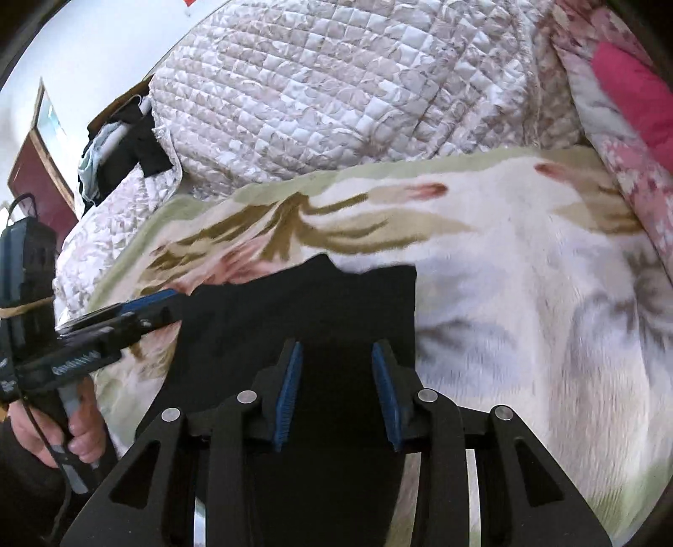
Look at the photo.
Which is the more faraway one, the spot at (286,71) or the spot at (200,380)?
the spot at (286,71)

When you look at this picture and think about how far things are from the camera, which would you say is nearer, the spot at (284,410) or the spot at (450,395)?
the spot at (284,410)

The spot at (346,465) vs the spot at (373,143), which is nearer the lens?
the spot at (346,465)

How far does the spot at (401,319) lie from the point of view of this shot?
15.9cm

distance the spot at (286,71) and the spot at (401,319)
47.1cm

